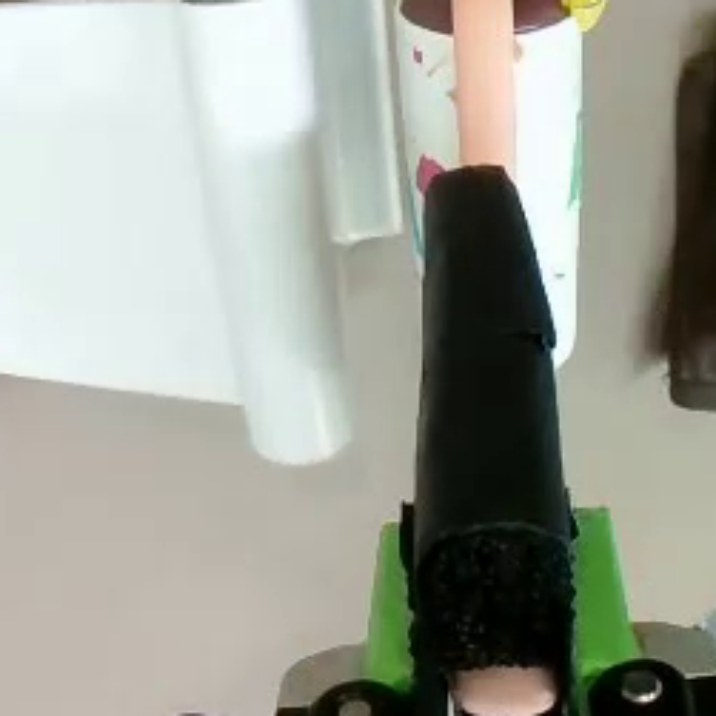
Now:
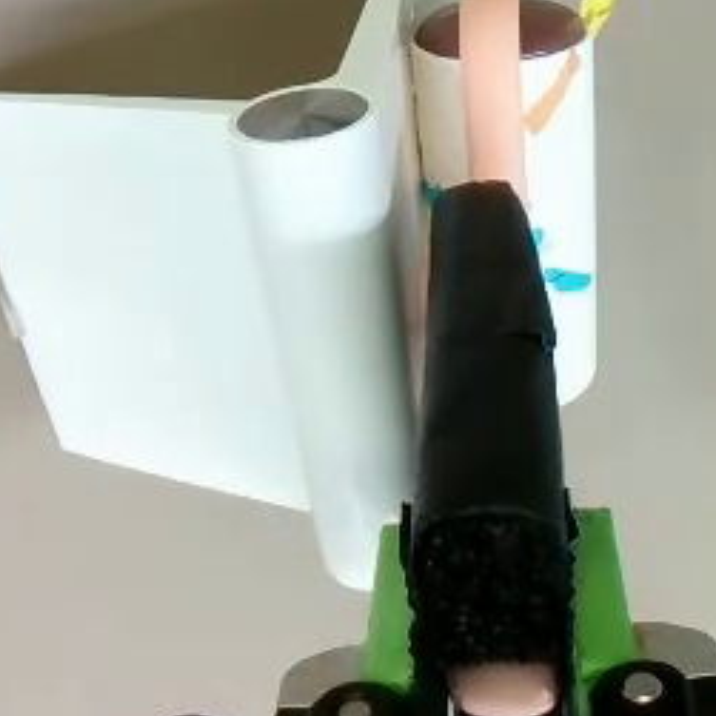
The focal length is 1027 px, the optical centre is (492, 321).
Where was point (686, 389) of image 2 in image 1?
[573, 343]
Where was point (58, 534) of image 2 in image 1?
out of view
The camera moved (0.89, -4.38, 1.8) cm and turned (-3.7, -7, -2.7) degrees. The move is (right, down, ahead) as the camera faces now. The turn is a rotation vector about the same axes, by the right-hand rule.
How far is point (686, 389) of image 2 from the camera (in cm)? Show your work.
In image 1: (573, 343)
Lens distortion: small
Without the rotation = (573, 343) rotated by (3.7, 7, 2.7) degrees = (702, 283)
Shift in y = 283 - 389 = -106 px
Pixels from centre = 283 - 321 = -38 px
Depth = (focal length * move down - pixels from centre * move ahead) / shift = (1027 * (-4.38) - (-38) * 1.8) / (-106) = (-4498.26 - (-68.4)) / (-106) = -4429.86 / (-106) = 41.8 cm
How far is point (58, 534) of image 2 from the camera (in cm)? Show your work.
In image 1: out of view, so can't triangulate
Estimated depth ~ 27.5 cm
